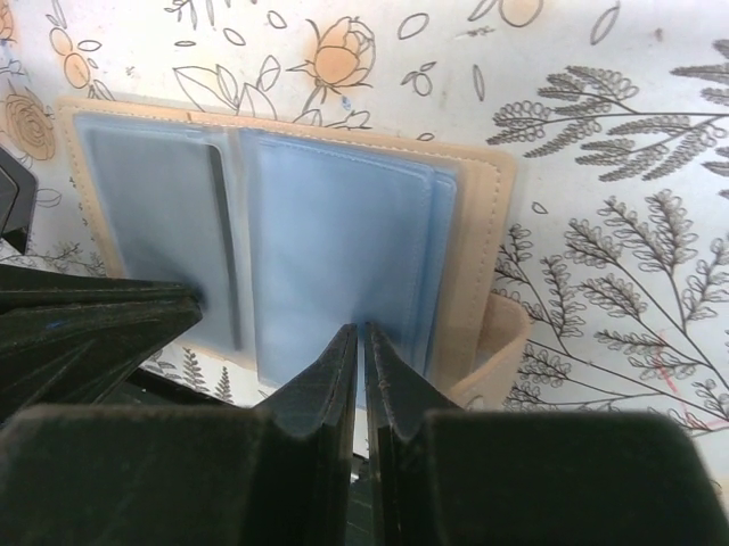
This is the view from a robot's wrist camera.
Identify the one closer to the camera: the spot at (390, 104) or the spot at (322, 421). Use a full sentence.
Comparing the spot at (390, 104) with the spot at (322, 421), the nearer to the camera is the spot at (322, 421).
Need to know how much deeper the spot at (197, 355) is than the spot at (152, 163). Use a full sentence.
From the camera, the spot at (197, 355) is more distant than the spot at (152, 163) by 5.1 cm.
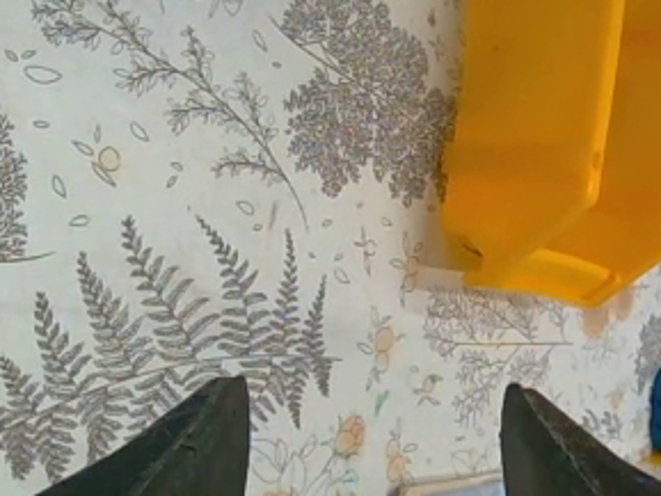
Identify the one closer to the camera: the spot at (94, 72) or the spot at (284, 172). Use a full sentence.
Comparing the spot at (94, 72) with the spot at (284, 172), the nearer to the camera is the spot at (94, 72).
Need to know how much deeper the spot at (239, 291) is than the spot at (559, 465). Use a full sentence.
From the camera, the spot at (239, 291) is more distant than the spot at (559, 465) by 22.2 cm.
